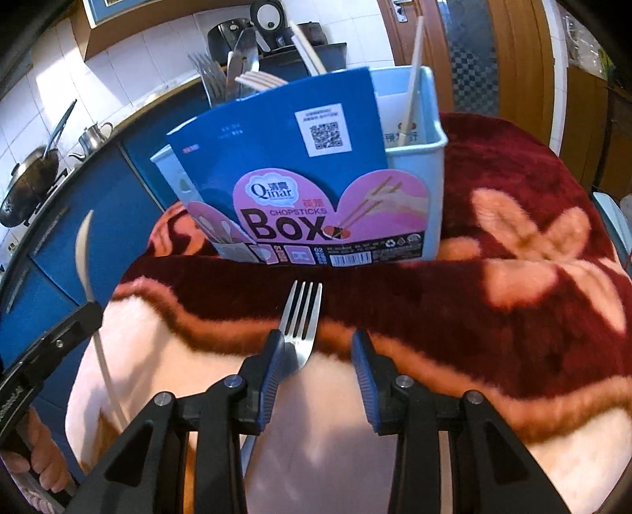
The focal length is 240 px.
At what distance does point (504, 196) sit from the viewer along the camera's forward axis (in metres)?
0.15

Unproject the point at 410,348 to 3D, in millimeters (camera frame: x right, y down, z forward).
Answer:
(48, 38, 113)

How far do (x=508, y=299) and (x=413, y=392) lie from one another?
9.0 cm

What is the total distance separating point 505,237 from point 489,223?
0.02 meters

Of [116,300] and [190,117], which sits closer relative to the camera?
[116,300]

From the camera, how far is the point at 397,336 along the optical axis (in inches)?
4.71

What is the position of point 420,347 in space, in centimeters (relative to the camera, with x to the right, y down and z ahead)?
(5.3, 3.7, 11.2)

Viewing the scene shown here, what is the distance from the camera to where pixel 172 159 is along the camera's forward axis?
12.4 cm

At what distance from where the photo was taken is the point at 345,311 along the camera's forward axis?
137 mm

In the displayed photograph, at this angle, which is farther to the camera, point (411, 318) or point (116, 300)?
point (116, 300)

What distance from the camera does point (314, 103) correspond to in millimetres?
81

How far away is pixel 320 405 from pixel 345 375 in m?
0.02

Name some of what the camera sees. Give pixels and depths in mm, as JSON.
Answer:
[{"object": "blanket-covered desk", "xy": [513, 316], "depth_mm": 102}, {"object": "utensil box", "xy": [410, 205], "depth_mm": 117}, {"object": "fork", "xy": [302, 316], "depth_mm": 137}]

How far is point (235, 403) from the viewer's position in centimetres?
7.1

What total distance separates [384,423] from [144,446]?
0.256ft

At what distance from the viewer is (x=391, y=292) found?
0.447 ft

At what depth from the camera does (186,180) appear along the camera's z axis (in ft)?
0.45

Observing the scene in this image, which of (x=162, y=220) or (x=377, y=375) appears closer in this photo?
(x=377, y=375)
